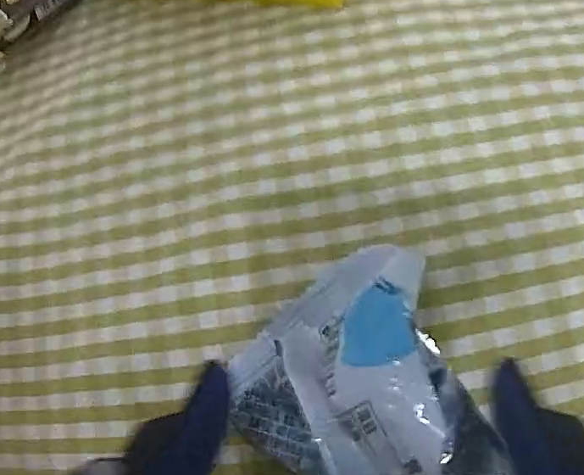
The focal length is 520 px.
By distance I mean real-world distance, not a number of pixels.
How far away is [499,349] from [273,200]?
8.3 cm

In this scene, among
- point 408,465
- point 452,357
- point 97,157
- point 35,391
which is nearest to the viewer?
point 408,465

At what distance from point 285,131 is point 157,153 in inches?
1.85

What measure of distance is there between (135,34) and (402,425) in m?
0.189

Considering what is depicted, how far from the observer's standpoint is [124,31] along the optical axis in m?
0.211

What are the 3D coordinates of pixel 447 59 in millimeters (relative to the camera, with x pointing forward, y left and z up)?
(173, -54, 64)

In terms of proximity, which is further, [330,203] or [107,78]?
[107,78]

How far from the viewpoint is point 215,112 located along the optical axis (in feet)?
0.602

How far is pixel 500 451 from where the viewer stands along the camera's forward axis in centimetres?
9.9

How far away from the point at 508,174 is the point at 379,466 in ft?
0.329

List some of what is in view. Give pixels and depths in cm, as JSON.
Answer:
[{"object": "small flattened brown carton", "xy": [27, 2], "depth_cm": 20.4}, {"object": "crinkled light-blue plastic wrapper", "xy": [366, 451], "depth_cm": 10.2}]

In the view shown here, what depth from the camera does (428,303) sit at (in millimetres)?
144

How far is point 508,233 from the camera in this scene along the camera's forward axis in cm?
14.7

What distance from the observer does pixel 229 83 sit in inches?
7.37

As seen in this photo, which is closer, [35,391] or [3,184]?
[35,391]

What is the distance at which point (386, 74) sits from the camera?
6.91 inches

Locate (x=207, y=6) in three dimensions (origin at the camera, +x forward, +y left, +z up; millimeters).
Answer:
(205, 38, 97)

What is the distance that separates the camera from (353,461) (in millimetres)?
102
